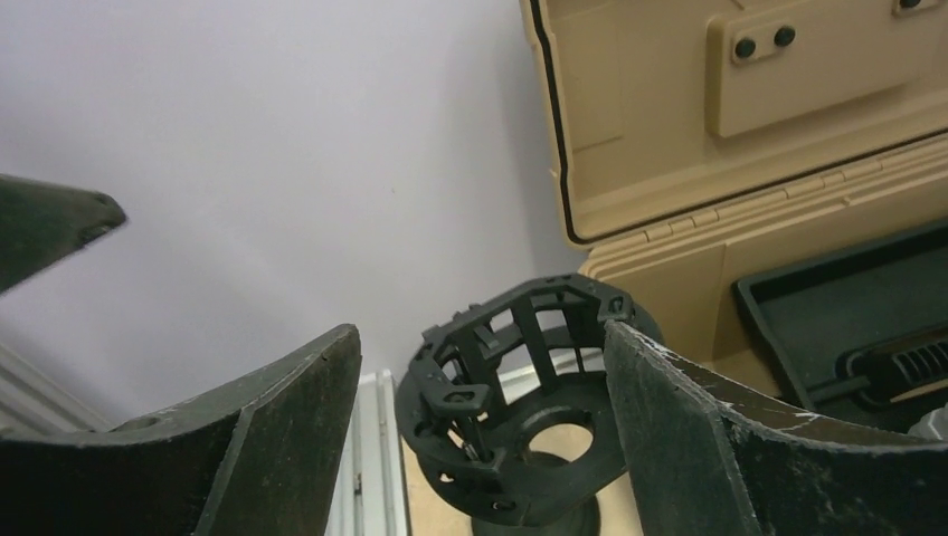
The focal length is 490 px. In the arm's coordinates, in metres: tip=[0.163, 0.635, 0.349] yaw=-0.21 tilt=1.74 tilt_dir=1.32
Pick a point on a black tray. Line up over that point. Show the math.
Black tray: at (858, 298)
Where the gripper would land: (485, 389)
Error right in the image ≈ 0.291 m
Error up in the image ≈ 0.216 m
Image right, in the arm's axes = (cos(yaw), sin(yaw)) = (cos(-0.21), sin(-0.21)) = (0.978, -0.208)
Image up, in the arm's axes = (-sin(yaw), cos(yaw)) = (0.208, 0.978)
Move = error right × image right + error up × image up = 0.291 × (0.978, -0.208) + 0.216 × (0.208, 0.978) = (0.330, 0.151) m
Goal = tip + move = (0.163, 0.635) + (0.330, 0.151) = (0.493, 0.786) m
Distance to move = √(0.330² + 0.151²) = 0.363 m
Lined up before moving (within 0.02 m)? 0.363 ≥ 0.02, so no
